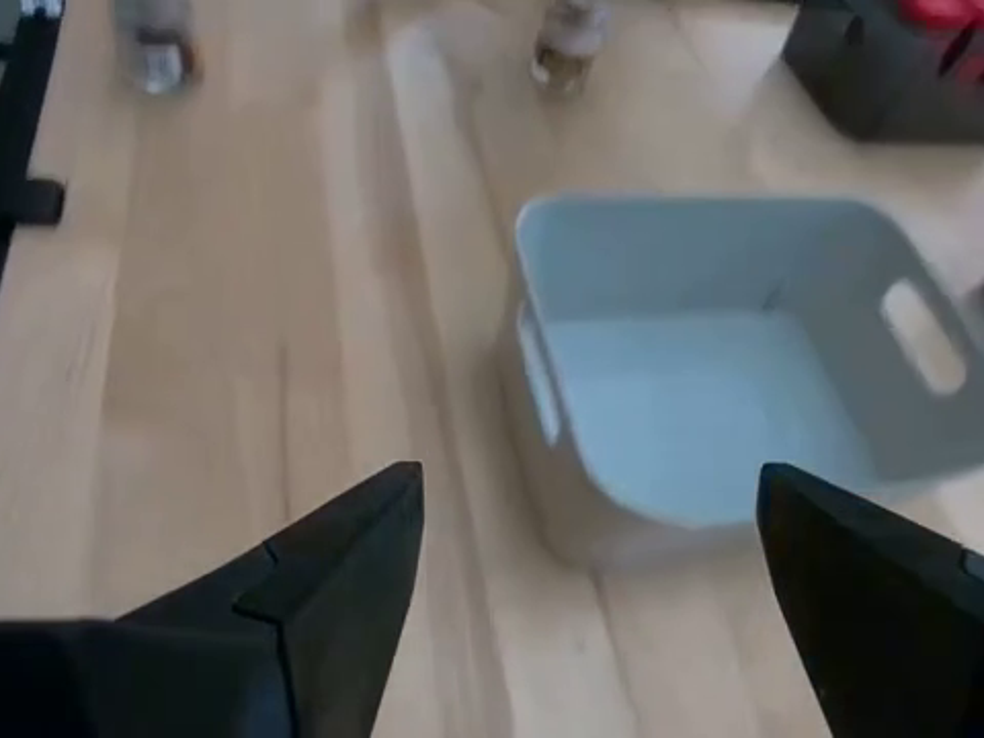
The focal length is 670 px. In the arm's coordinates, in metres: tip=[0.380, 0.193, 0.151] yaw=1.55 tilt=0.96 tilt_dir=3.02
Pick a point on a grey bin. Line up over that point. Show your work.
Grey bin: pixel (769, 390)
Spot straight below the gripper: (497, 665)
Error right in the image ~ 0.139 m
Error up in the image ~ 0.139 m
Image right, in the arm's axes = (cos(yaw), sin(yaw)) = (cos(1.55), sin(1.55)) = (0.021, 1.000)
Image up, in the arm's axes = (-sin(yaw), cos(yaw)) = (-1.000, 0.021)
Move = error right * image right + error up * image up = 0.139 * (0.021, 1.000) + 0.139 * (-1.000, 0.021) = (-0.136, 0.142) m
New position = tip + move = (0.380, 0.193) + (-0.136, 0.142) = (0.244, 0.335) m
Length of the move = sqrt((-0.136)**2 + 0.142**2) = 0.197 m
Lined up already (within 0.02 m)? 0.197 >= 0.02, so no
